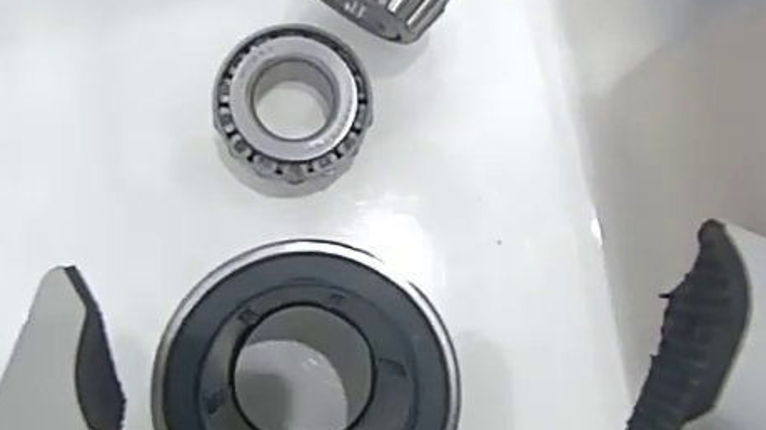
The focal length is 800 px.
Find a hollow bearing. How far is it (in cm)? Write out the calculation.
Location: (287, 57)
Edges: (235, 47), (347, 159)
Apparent span = √((347 - 235)² + (159 - 47)²) = 158 px
Physical span ≈ 3.7 cm
Distance from the camera = focal length · physical span / apparent span = 800 · 3.7 / 158 = 18.7 cm
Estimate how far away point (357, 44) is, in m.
0.205
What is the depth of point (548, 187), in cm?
20.4
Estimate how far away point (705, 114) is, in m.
0.158
